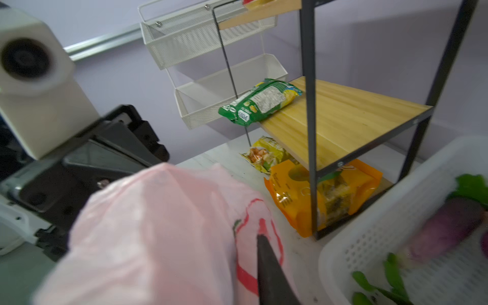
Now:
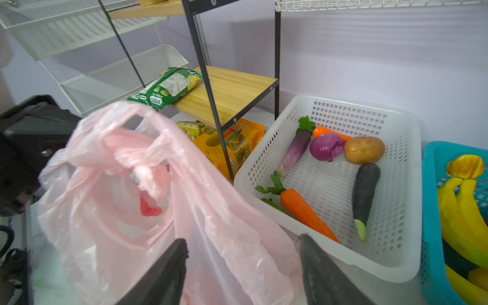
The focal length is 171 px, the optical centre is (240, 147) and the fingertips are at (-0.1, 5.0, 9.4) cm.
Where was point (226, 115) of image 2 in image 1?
[327, 154]
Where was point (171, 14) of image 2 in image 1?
[280, 12]
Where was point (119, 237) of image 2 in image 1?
out of view
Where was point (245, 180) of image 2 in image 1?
[338, 261]
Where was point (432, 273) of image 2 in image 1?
out of view
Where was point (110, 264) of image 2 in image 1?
out of view
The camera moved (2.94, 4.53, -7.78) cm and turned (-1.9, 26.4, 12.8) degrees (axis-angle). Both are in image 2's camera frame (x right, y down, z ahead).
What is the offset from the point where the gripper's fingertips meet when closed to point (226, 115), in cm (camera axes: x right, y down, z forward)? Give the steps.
Same point in image 1: (327, 154)
Lens distortion: small, but non-square pixels can throw off triangulation
Depth ≈ 33.6 cm
Right of the camera ≈ -2.8 cm
Down from the camera ≈ -5.9 cm
From the fingertips = (right, down, depth) - fingertips = (-2.8, -5.9, 33.6) - (-0.1, 5.0, 9.4) = (-2.7, -10.9, 24.2) cm
Would closing now pinch that exact spot? no
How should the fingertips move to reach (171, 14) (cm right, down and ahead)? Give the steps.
Same point in image 1: (280, 12)
Lens distortion: small, but non-square pixels can throw off triangulation
Depth ≈ 22.1 cm
Right of the camera ≈ -9.0 cm
Down from the camera ≈ -16.2 cm
From the fingertips = (right, down, depth) - fingertips = (-9.0, -16.2, 22.1) - (-0.1, 5.0, 9.4) = (-8.9, -21.2, 12.7) cm
Would closing now pinch that exact spot? no
